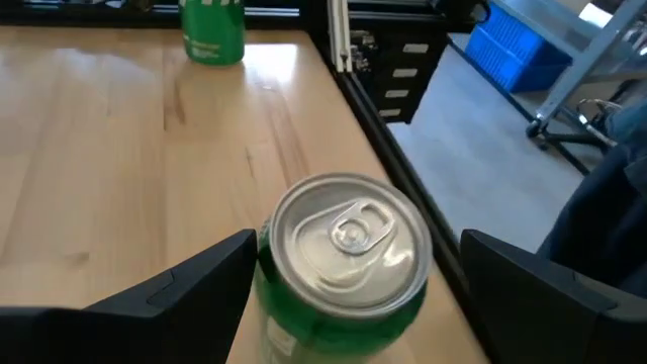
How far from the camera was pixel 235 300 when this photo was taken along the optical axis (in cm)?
8.8

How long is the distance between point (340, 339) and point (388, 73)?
0.522m

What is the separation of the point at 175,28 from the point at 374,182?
1.305ft

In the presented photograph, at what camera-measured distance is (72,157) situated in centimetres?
25.7

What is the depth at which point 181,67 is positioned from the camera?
0.356 meters

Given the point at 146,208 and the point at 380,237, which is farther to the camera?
the point at 146,208

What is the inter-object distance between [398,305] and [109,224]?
21.7 cm

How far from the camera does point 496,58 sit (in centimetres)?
206.1

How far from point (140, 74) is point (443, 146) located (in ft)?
4.666

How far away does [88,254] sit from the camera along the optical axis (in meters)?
0.211

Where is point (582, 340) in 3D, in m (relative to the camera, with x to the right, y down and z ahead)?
(0.048, 0.029, 0.061)

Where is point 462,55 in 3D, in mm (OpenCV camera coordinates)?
(943, -903, 2252)

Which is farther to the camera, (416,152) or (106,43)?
(416,152)

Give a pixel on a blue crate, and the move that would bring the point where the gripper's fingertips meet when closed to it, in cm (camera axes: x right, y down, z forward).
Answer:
[516,51], offset (112.3, -82.2, 182.6)

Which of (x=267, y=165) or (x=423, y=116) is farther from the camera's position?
(x=423, y=116)

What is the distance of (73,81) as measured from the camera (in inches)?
12.29

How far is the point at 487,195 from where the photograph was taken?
1379mm

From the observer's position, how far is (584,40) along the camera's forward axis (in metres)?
1.732
